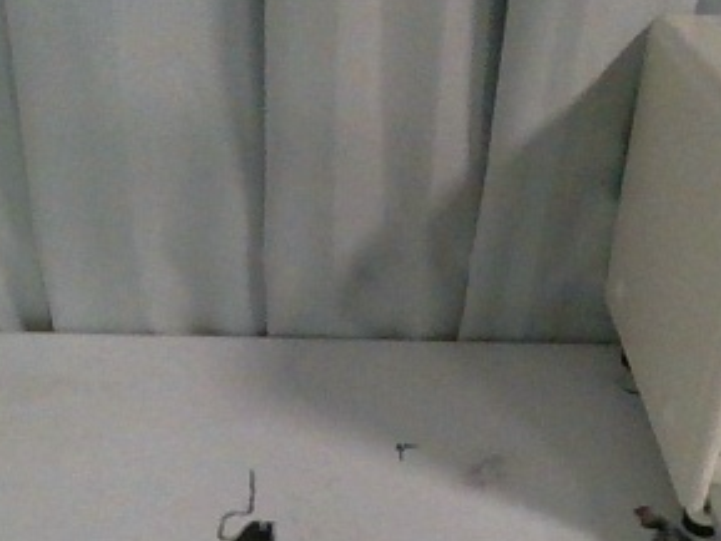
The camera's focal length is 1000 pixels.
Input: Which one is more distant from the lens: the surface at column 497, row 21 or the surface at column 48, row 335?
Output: the surface at column 48, row 335
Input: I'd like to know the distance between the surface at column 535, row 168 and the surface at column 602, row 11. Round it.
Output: 0.09 m
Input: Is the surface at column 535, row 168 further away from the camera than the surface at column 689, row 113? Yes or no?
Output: yes
